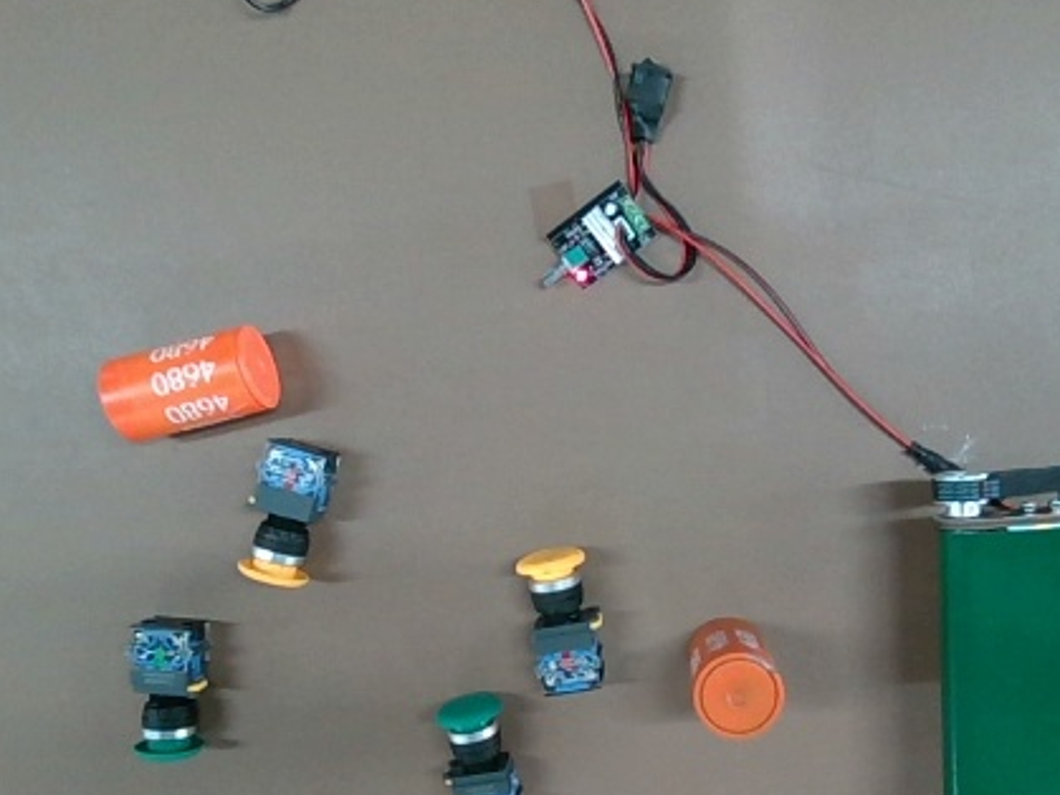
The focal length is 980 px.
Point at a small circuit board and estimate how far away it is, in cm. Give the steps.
Location: (595, 239)
Edge pixels: (544, 279), (639, 208)
Span in pixels = sqrt((639 - 544)**2 + (279 - 208)**2) = 119 px
Real span ~ 6.3 cm
Depth = focal length * real span / span in pixels = 980 * 6.3 / 119 = 51.9 cm
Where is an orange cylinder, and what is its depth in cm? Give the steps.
Location: (208, 378)
Edge pixels: (104, 407), (273, 363)
Span in pixels = sqrt((273 - 104)**2 + (407 - 363)**2) = 175 px
Real span ~ 8.8 cm
Depth = focal length * real span / span in pixels = 980 * 8.8 / 175 = 49.3 cm
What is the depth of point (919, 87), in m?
0.515
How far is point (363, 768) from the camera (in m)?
0.586
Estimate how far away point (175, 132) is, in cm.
53.0
